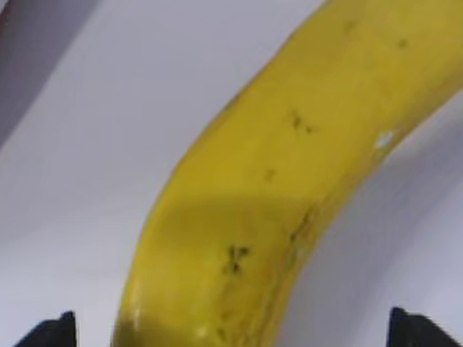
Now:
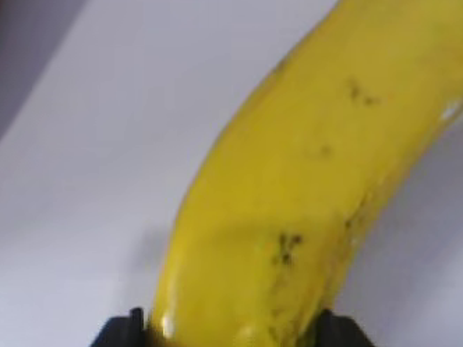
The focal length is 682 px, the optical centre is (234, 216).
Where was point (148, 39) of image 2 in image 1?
[144, 61]
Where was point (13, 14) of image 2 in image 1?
[17, 32]
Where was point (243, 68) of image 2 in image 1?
[232, 92]
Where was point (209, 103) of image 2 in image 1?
[200, 123]
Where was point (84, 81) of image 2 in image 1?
[82, 98]
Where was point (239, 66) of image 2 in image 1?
[228, 89]
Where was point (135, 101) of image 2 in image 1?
[130, 118]
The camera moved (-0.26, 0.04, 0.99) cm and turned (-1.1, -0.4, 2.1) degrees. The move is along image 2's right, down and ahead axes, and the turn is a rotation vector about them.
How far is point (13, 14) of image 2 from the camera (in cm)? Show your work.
In image 1: (17, 32)
Lens distortion: small
With the camera's turn undone = (17, 32) rotated by (1.1, 0.4, -2.1) degrees = (14, 26)
Parallax in y = 26 − 14 = 12 px
Pixels from centre = 26 − 216 = -190 px
Depth = (focal length × move down − pixels from centre × move ahead) ÷ parallax = (682 × 0.04 − (-190) × 0.99) ÷ 12 = (27.28 − (-188.1)) ÷ 12 = 215.38 ÷ 12 = 17.9 cm
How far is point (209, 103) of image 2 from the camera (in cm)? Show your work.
In image 1: (200, 123)
Lens distortion: small
With the camera's turn undone = (200, 123) rotated by (1.1, 0.4, -2.1) degrees = (201, 111)
Parallax in x = 201 − 209 = -8 px, too small to triangulate
Depth ≈ 16.9 cm
